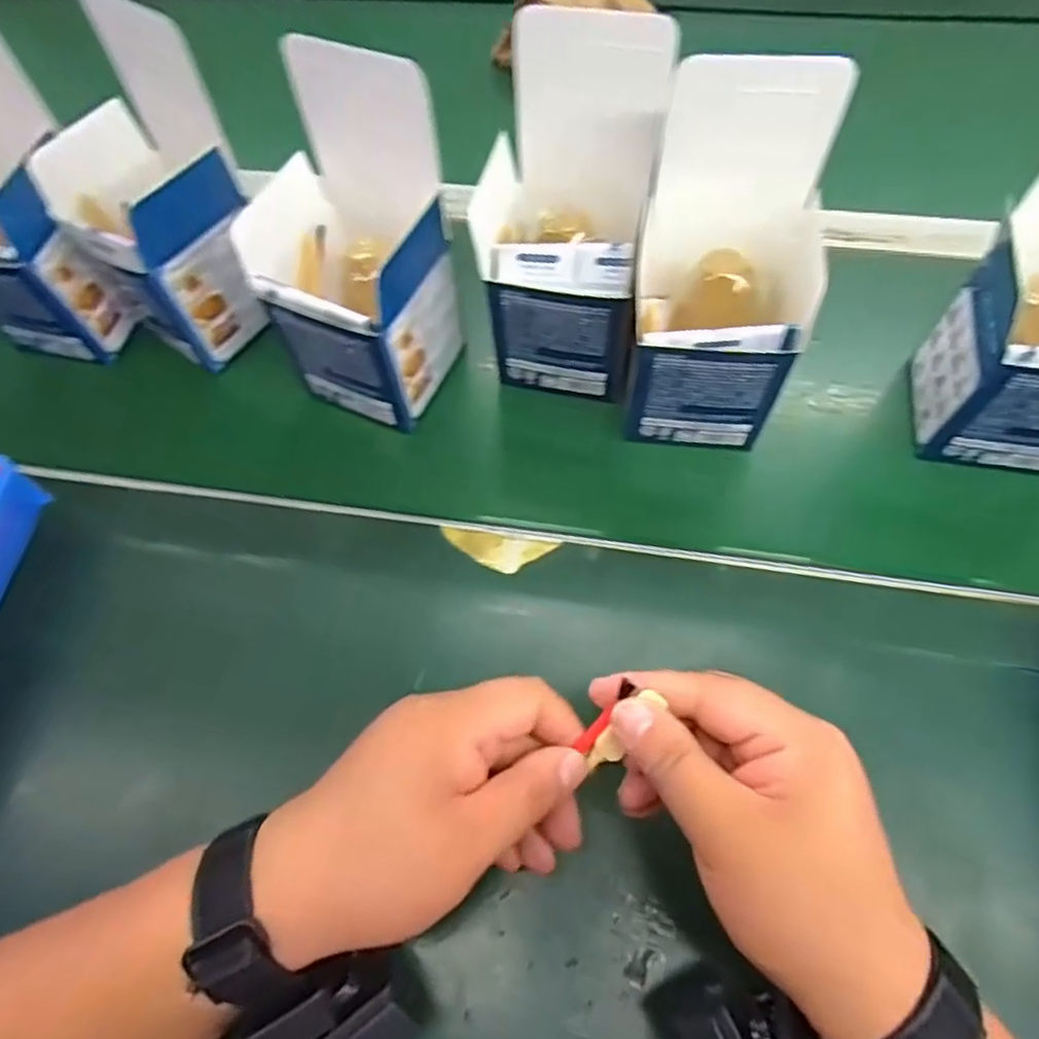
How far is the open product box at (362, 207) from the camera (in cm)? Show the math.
Opposite edges: (315, 36), (364, 416)
Real span: about 21.9 cm
Span in the image = sqrt((364 - 315)^2 + (416 - 36)^2) = 383 px
Focal length: about 670 px
Depth = focal length * real span / span in the image = 670 * 21.9 / 383 = 38.3 cm
